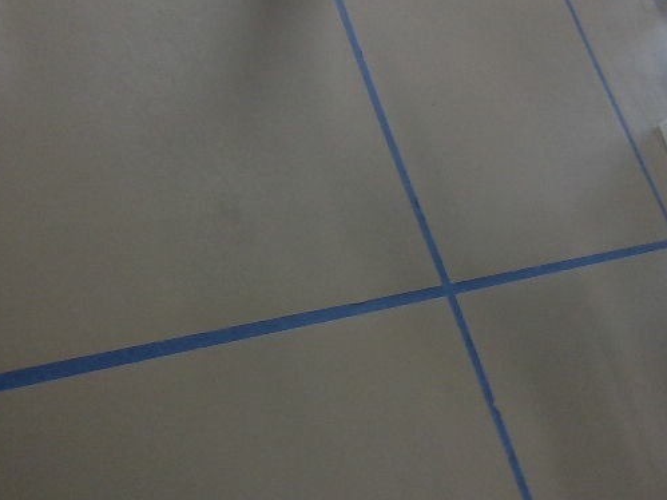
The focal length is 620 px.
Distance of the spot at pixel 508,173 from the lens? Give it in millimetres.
640 millimetres.
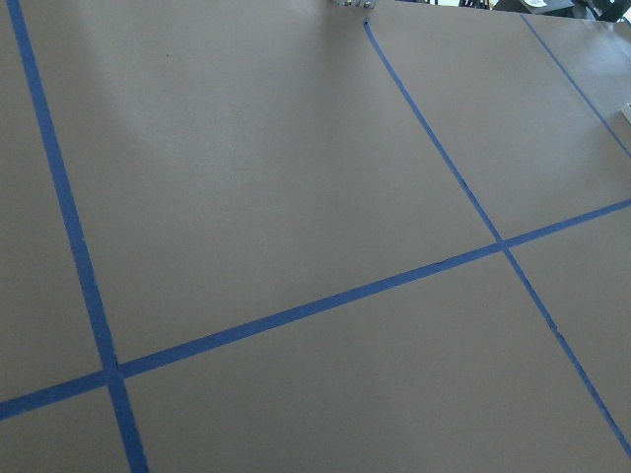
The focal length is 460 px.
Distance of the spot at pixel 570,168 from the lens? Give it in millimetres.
633 millimetres.
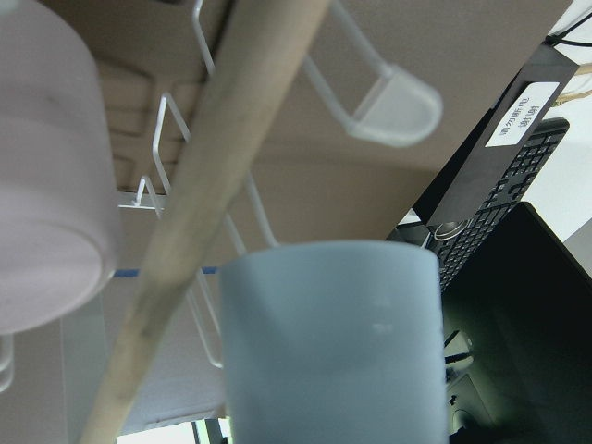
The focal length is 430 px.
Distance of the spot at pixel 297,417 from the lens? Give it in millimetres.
99 millimetres.
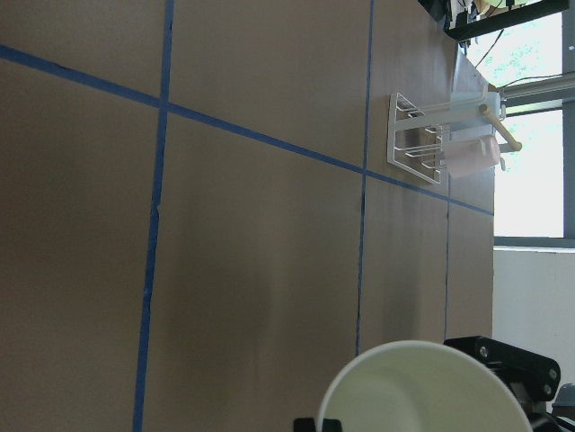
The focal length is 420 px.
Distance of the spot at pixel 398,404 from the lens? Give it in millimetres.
248 millimetres.
